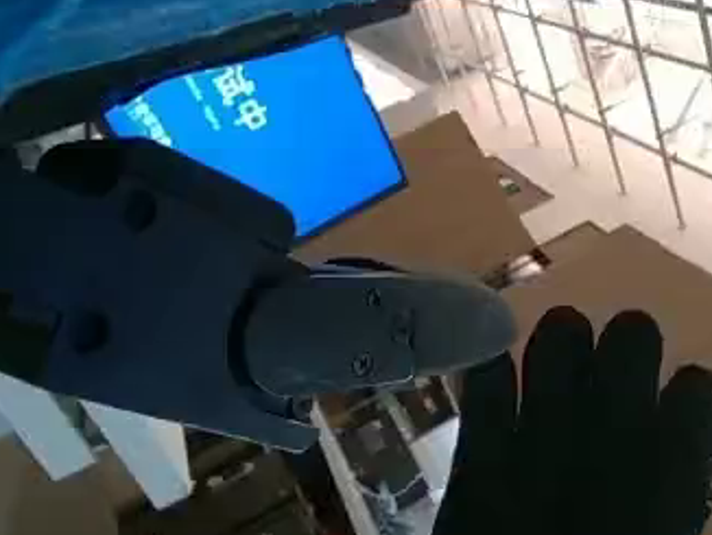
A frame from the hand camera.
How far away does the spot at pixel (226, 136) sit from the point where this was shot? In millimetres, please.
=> roughly 1299 millimetres
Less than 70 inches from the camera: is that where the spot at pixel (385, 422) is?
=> no
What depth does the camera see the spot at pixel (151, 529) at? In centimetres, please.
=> roughly 325.4 centimetres
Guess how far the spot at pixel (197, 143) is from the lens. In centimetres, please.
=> roughly 128.8 centimetres
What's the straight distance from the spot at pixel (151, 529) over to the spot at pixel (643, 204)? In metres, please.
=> roughly 2.811 metres
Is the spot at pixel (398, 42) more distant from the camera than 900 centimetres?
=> no
